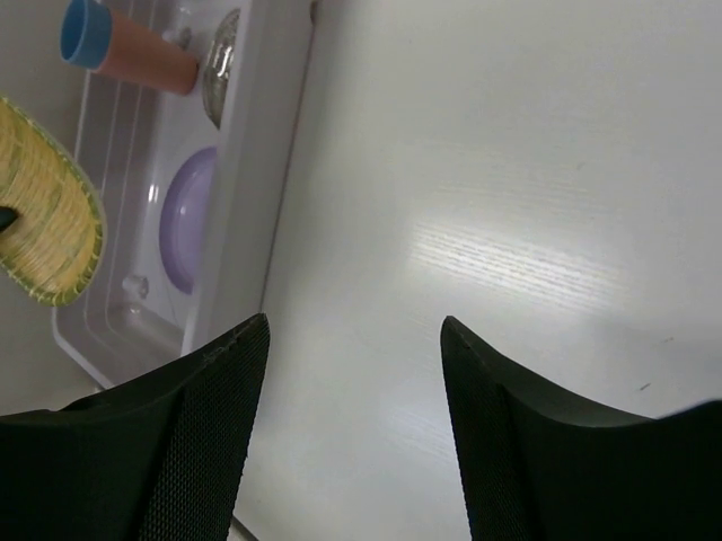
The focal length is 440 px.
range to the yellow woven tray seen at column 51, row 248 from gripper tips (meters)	0.378
